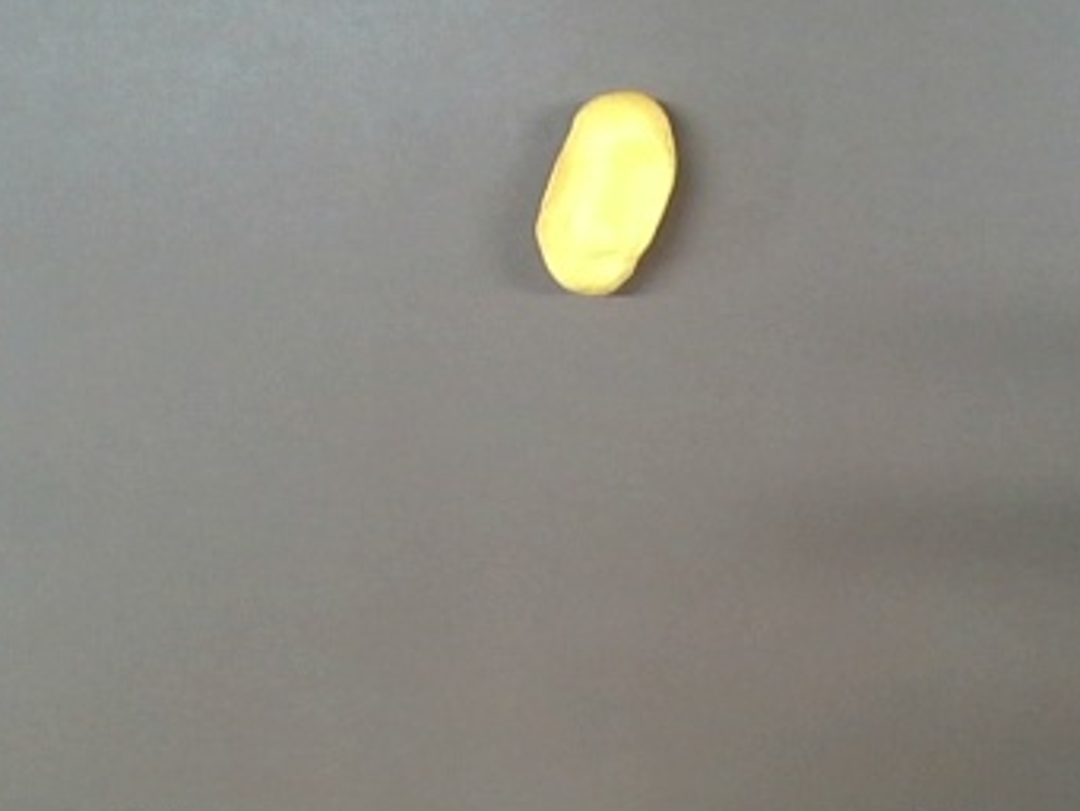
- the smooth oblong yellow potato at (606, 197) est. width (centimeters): 5.3
